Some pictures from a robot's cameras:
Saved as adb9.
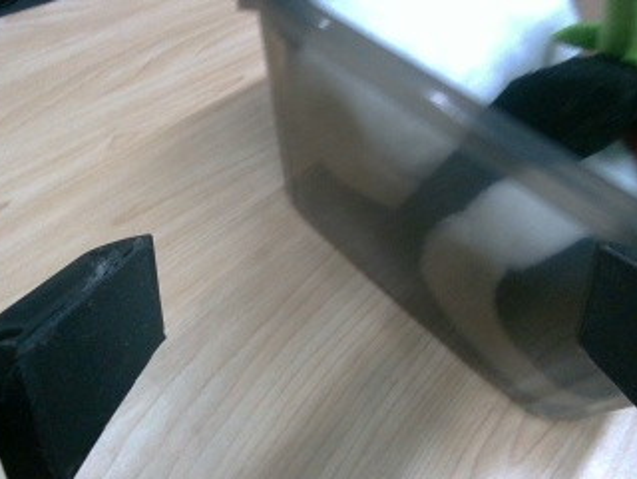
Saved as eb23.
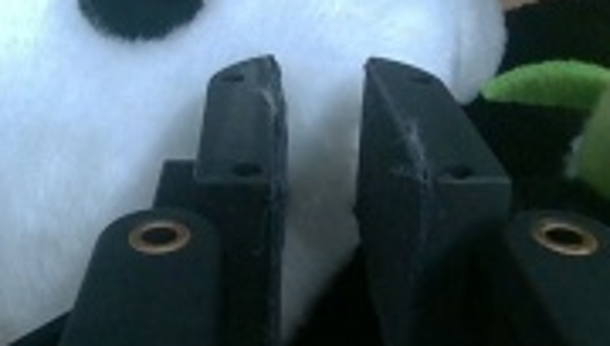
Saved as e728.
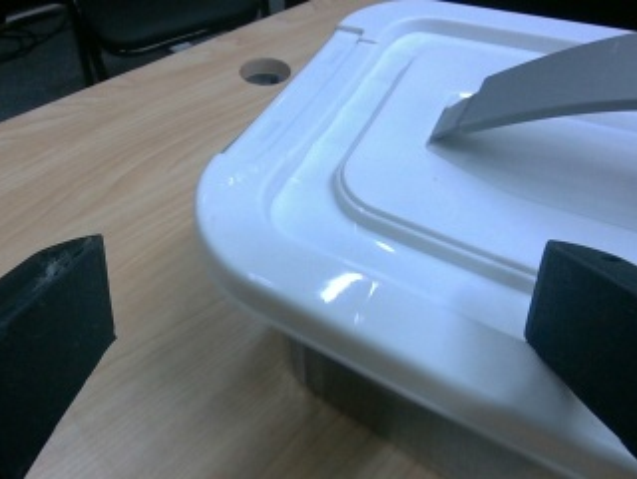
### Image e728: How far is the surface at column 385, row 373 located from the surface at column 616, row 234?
~71 mm

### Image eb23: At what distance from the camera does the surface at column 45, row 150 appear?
~106 mm

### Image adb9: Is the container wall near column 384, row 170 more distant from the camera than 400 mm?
No

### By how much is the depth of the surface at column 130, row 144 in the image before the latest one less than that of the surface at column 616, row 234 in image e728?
21 mm

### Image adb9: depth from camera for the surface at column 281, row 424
~185 mm

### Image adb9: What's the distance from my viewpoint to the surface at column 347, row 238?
~223 mm

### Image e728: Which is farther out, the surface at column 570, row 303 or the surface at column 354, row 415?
The surface at column 354, row 415

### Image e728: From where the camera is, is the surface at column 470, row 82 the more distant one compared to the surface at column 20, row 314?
Yes

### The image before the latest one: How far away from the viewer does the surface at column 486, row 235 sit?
~73 mm

